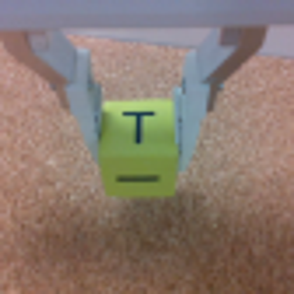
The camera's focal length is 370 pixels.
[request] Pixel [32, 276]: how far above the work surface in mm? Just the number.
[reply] 0
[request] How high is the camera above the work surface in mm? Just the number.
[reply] 187
